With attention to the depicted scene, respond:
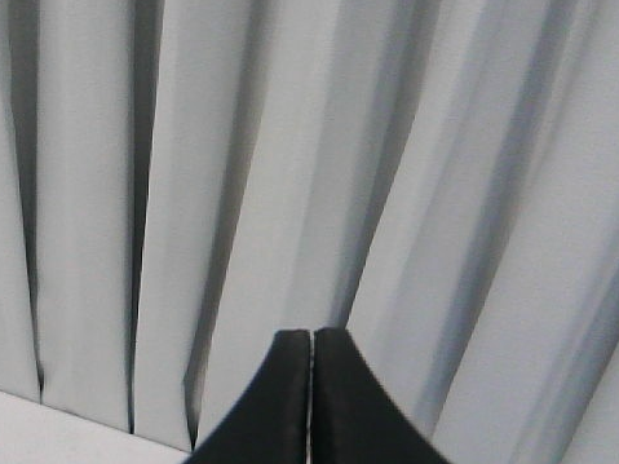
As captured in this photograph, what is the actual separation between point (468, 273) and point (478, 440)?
17.2cm

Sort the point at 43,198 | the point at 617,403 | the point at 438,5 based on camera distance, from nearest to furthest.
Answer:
the point at 438,5 < the point at 617,403 < the point at 43,198

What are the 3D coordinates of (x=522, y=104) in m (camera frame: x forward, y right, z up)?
(0.529, 0.177, 0.106)

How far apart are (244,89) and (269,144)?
54 mm

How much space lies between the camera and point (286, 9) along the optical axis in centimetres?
51.2

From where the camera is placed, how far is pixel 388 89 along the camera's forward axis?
54.6cm

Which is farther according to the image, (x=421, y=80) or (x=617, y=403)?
(x=617, y=403)

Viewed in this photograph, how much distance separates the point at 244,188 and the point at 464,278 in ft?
0.730

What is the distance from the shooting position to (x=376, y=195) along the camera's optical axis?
588mm

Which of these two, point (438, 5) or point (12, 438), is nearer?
point (438, 5)

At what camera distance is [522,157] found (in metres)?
0.551

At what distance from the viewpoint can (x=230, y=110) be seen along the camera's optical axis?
56.1 cm

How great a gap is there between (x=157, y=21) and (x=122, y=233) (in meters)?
0.209

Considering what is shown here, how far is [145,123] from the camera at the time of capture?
23.66 inches

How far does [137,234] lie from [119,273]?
4.3cm

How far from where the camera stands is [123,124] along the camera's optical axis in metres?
0.583

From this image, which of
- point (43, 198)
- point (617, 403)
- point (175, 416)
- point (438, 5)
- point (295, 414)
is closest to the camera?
point (295, 414)

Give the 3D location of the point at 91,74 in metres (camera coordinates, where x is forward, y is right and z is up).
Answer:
(0.553, -0.190, 0.137)

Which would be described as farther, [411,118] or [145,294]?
[145,294]

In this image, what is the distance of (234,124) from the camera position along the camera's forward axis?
57.2 cm

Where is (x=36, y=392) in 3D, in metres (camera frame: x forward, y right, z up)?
(0.785, -0.332, -0.195)

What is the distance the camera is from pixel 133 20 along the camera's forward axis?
55.0 cm

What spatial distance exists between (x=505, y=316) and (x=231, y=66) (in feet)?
1.072
